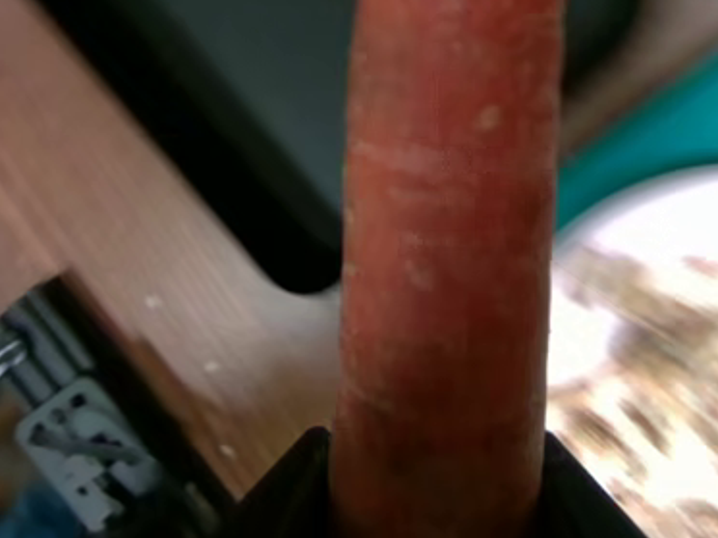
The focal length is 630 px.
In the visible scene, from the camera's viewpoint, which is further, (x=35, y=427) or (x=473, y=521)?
(x=35, y=427)

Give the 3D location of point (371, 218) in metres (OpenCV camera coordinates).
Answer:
(0.002, -0.006, 0.079)

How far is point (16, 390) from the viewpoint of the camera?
36.0 centimetres

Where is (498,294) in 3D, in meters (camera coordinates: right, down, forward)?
(0.017, 0.003, 0.074)

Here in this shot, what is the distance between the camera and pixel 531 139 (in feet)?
0.24

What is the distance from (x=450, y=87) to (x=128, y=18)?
10.88 inches

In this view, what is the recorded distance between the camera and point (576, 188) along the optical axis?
250 mm

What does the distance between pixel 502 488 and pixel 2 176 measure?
35.8 cm

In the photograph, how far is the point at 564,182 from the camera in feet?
0.82

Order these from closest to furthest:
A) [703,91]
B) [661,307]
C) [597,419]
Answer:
[703,91] < [661,307] < [597,419]

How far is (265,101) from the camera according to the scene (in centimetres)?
29.1

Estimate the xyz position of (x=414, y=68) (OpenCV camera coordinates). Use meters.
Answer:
(0.007, -0.024, 0.074)

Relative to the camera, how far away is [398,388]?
77mm

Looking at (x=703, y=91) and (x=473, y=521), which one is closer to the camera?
(x=473, y=521)

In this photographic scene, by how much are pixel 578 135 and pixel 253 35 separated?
0.15m

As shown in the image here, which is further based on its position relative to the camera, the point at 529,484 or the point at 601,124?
the point at 601,124

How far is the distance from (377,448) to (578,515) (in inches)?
0.98

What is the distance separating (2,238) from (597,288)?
31.9 cm

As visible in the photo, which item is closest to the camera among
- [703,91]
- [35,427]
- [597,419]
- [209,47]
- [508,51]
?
[508,51]

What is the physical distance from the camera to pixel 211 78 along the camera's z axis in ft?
0.97

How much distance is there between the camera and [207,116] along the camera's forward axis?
11.93 inches

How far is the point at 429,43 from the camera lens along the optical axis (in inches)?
2.89

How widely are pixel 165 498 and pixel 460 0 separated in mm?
316
